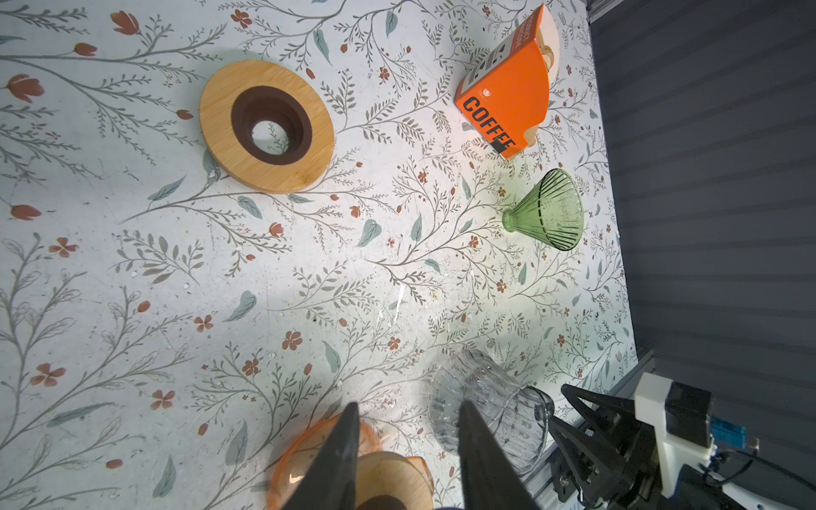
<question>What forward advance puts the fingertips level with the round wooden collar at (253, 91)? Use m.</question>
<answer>0.198 m</answer>
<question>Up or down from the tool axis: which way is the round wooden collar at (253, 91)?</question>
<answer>Up</answer>
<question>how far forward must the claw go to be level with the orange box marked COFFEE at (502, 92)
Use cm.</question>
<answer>31.6 cm</answer>
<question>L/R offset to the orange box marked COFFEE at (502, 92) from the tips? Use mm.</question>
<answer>Right: 115 mm</answer>
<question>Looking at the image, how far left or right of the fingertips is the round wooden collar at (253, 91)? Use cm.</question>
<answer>Left: 12.0 cm</answer>
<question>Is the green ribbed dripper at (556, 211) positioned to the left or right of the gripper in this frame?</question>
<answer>Right</answer>
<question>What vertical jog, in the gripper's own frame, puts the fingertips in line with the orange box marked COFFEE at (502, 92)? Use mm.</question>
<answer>Up: 96 mm</answer>
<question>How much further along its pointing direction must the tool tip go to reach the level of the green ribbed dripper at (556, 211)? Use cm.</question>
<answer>30.8 cm</answer>
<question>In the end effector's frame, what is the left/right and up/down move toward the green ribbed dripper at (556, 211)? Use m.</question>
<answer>Right: 0.206 m, down: 0.037 m</answer>
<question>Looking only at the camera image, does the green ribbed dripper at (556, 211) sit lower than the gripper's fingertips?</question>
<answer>No</answer>
